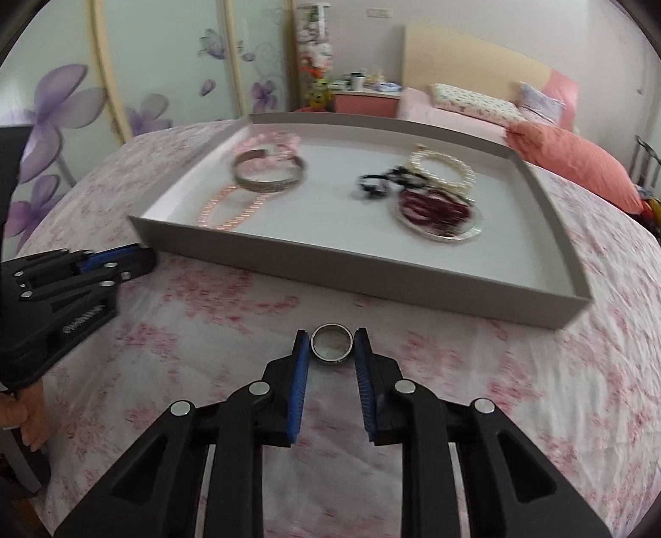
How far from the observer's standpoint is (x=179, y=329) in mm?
134

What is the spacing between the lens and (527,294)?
0.105 metres

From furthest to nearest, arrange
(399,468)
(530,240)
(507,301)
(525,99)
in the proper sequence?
1. (525,99)
2. (530,240)
3. (507,301)
4. (399,468)

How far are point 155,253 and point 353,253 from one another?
14.7 cm

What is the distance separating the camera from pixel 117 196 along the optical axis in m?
0.248

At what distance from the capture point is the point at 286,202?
20.3cm

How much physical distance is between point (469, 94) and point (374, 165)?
1.801 metres

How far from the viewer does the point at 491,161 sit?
0.234m

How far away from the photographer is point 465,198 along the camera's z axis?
0.196 m

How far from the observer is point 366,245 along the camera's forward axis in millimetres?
170

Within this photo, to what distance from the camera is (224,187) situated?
0.223 metres

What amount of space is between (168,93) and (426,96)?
1.577 metres

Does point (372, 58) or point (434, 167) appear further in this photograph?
point (372, 58)

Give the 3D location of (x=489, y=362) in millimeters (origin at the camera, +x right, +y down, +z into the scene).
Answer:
(85, 50, 116)

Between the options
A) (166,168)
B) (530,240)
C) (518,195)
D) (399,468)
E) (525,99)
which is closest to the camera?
(399,468)

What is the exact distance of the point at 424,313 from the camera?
0.138 m

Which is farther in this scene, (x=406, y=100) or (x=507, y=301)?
(x=406, y=100)

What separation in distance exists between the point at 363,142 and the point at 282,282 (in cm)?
19.6

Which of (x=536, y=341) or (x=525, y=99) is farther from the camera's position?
(x=525, y=99)

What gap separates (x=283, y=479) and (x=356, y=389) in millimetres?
56

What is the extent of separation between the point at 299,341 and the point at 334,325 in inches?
1.05

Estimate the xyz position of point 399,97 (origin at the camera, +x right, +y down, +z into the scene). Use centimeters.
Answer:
(46.5, -116.0, 146.2)

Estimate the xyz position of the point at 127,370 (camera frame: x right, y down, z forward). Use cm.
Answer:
(-12.3, 6.1, 11.5)
